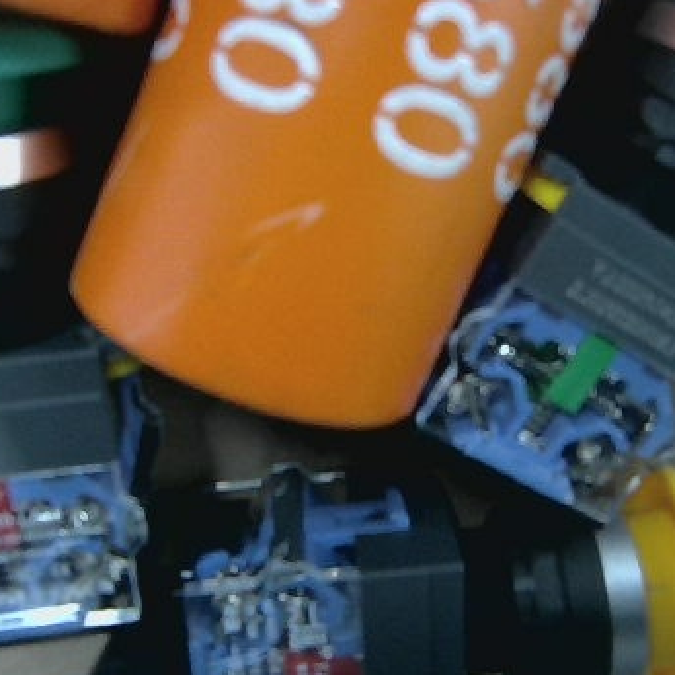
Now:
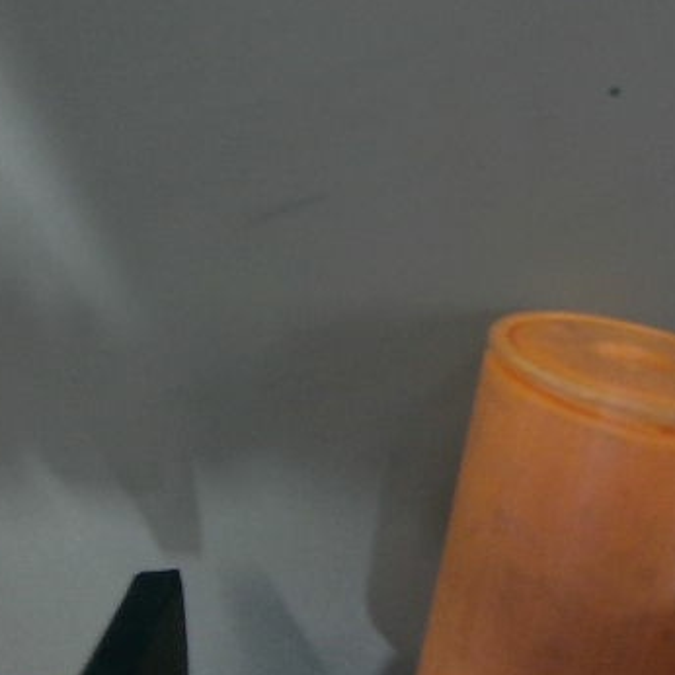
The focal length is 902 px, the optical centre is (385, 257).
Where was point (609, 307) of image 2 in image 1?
out of view
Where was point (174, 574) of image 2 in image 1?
on the gripper
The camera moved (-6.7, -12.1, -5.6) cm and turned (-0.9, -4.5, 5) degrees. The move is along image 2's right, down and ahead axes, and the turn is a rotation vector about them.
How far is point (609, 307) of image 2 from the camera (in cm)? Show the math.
Same point in image 1: out of view, so can't triangulate
Depth ≈ 16.7 cm
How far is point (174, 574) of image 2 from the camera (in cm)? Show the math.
Same point in image 1: it moves with the camera, so can't triangulate
Depth ≈ 14.4 cm
